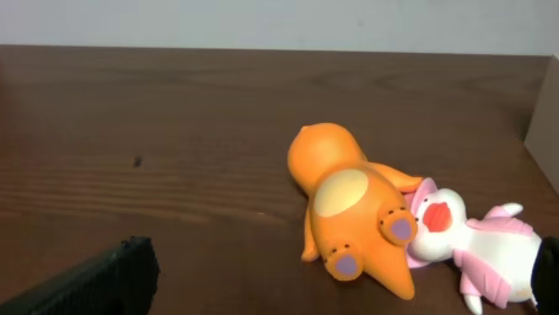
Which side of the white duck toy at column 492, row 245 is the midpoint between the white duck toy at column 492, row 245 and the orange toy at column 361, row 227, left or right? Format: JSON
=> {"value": "left"}
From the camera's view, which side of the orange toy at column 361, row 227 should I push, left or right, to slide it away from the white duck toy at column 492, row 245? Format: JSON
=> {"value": "right"}
